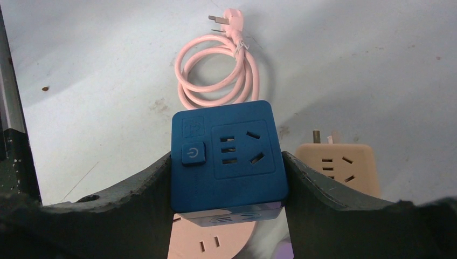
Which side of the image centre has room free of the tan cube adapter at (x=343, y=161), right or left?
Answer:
left
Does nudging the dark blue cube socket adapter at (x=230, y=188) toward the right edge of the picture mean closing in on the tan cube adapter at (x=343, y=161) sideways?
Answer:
yes
